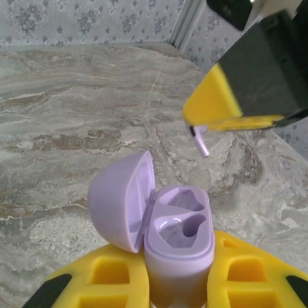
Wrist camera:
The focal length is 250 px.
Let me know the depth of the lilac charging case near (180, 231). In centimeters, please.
8.0 cm
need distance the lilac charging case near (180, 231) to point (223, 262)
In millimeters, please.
18 mm
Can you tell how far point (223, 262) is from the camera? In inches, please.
2.6 in
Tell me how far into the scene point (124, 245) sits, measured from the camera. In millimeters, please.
67 mm
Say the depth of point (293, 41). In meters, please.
0.144 m
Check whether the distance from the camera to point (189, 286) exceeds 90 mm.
no
